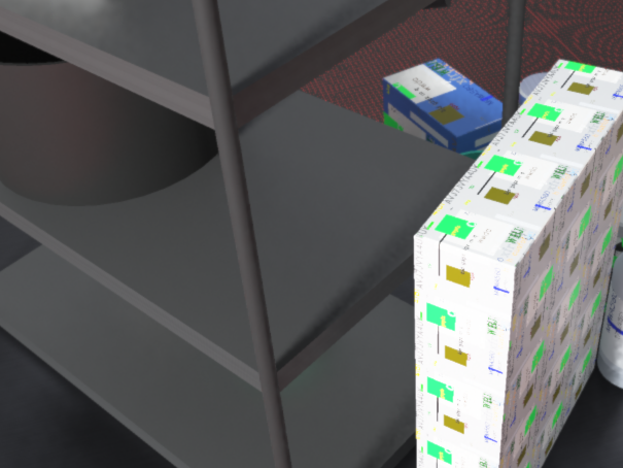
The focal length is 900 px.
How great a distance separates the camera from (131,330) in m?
0.796

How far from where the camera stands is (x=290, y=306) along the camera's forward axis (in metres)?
0.545

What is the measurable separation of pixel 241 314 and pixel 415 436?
0.220 meters

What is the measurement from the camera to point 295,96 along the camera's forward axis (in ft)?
2.400

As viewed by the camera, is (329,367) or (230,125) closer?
(230,125)

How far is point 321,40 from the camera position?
16.65 inches

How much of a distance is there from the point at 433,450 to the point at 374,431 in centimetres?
11.8

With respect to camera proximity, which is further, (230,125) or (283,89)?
(283,89)

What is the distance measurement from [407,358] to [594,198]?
24.8 cm

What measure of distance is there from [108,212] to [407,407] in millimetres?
274

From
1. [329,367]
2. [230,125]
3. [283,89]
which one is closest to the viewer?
[230,125]

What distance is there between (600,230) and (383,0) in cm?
24.1

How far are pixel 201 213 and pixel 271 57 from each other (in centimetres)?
22.6

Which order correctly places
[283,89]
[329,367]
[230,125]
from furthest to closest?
1. [329,367]
2. [283,89]
3. [230,125]

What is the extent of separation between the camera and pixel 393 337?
76.4 centimetres

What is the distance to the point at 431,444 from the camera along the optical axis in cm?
57.4

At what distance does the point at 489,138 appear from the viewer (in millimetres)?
877

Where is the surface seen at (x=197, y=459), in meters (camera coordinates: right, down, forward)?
(-0.087, 0.171, 0.684)

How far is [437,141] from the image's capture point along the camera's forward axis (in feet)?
2.925

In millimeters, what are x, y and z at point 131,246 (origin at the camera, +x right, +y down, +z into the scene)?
(-121, 9, 602)

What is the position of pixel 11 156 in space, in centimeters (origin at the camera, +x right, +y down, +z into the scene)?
(-21.0, -5.4, 62.9)

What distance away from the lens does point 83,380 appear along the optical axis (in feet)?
2.475
